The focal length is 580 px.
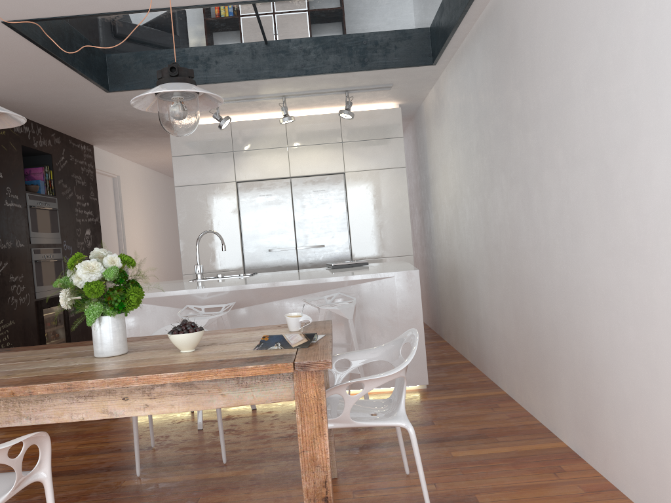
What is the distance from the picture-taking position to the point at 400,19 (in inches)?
179

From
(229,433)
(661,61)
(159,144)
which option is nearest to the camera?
(661,61)

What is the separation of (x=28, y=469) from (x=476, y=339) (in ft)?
10.5

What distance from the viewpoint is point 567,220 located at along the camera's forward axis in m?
2.68

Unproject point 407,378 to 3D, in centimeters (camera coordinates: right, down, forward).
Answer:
(51, 90, 411)

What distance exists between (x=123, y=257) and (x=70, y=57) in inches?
93.5

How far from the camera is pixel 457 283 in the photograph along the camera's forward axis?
17.0 feet

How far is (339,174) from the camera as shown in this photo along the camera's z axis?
601cm

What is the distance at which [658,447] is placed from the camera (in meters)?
2.06

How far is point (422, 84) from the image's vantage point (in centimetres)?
539

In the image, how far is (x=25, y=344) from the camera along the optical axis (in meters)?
5.04

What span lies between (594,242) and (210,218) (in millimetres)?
4302

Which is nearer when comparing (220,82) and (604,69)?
(604,69)

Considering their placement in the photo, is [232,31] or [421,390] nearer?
[421,390]

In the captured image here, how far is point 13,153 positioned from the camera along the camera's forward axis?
5.11 metres

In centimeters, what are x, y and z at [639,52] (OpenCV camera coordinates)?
(103, -67, 197)

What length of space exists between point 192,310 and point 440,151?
2.75m

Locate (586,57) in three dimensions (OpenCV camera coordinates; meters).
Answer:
(1.02, -0.78, 2.35)

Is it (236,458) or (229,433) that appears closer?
(236,458)

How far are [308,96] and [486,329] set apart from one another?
2.64 m

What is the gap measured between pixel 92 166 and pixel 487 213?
16.0 ft

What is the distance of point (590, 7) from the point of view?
228 cm

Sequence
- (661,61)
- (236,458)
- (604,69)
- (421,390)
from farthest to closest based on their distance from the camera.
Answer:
(421,390) > (236,458) > (604,69) > (661,61)
